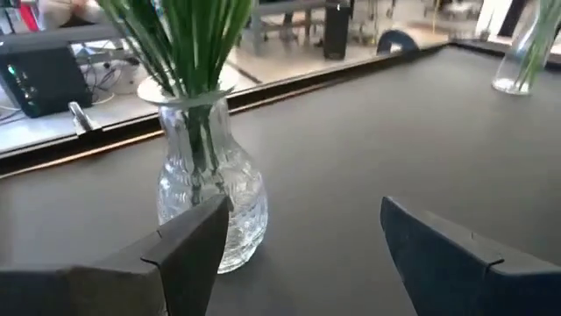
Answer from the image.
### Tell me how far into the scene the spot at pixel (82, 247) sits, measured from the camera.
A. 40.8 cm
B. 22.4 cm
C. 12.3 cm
B. 22.4 cm

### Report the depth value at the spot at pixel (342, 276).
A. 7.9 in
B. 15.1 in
A. 7.9 in

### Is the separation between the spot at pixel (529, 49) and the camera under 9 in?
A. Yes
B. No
B. No

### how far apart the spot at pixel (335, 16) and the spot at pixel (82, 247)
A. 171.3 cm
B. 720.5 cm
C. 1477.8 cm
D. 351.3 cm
D. 351.3 cm

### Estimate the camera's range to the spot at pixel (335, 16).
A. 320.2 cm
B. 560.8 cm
A. 320.2 cm

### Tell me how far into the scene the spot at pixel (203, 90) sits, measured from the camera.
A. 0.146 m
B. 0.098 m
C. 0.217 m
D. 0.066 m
A. 0.146 m

